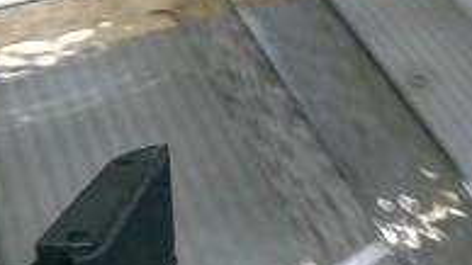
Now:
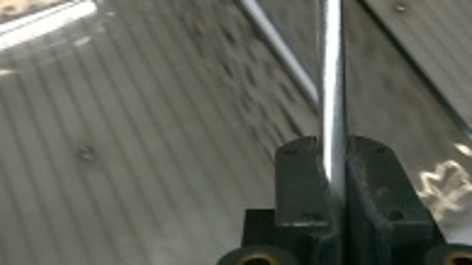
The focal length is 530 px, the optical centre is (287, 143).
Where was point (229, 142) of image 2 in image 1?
[255, 204]
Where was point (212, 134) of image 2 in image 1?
[239, 196]
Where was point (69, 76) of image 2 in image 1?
[104, 132]
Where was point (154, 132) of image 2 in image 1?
[184, 191]
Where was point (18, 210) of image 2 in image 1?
hidden
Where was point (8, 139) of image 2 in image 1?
[44, 191]
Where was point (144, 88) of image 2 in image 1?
[175, 147]
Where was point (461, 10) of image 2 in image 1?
out of view
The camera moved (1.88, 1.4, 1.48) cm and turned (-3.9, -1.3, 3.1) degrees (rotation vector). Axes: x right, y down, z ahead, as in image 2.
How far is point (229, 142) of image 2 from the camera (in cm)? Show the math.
In image 1: (255, 204)
Lens distortion: small
With the camera's turn undone = (255, 204) rotated by (3.9, 1.3, -3.1) degrees = (270, 169)
Shift in x = 270 - 229 = 41 px
Pixels from centre = 270 - 287 = -17 px
Depth = (focal length · move right - pixels from centre · move ahead) / shift = (530 · 1.88 - (-17) · 1.48) / 41 = (996.4 - (-25.16)) / 41 = 1021.56 / 41 = 24.9 cm
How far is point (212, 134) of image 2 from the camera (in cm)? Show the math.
In image 1: (239, 196)
Lens distortion: small
With the camera's turn undone = (239, 196) rotated by (3.9, 1.3, -3.1) degrees = (253, 162)
Shift in x = 253 - 212 = 41 px
Pixels from centre = 253 - 287 = -34 px
Depth = (focal length · move right - pixels from centre · move ahead) / shift = (530 · 1.88 - (-34) · 1.48) / 41 = (996.4 - (-50.32)) / 41 = 1046.72 / 41 = 25.5 cm
